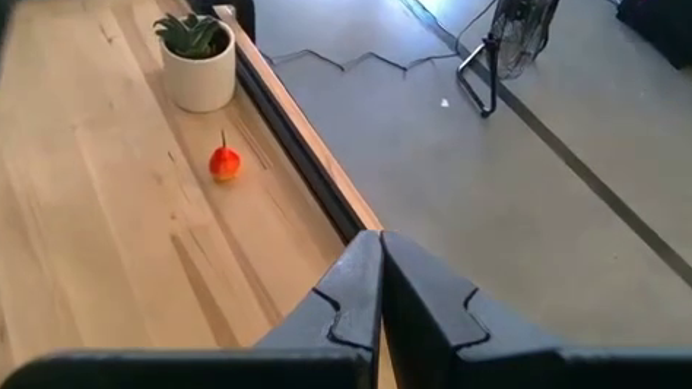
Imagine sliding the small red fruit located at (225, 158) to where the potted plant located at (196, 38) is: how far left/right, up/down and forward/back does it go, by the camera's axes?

3.5 centimetres to the left, 12.2 centimetres up, 2.0 centimetres forward

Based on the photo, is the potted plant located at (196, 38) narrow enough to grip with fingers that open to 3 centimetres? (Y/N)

N

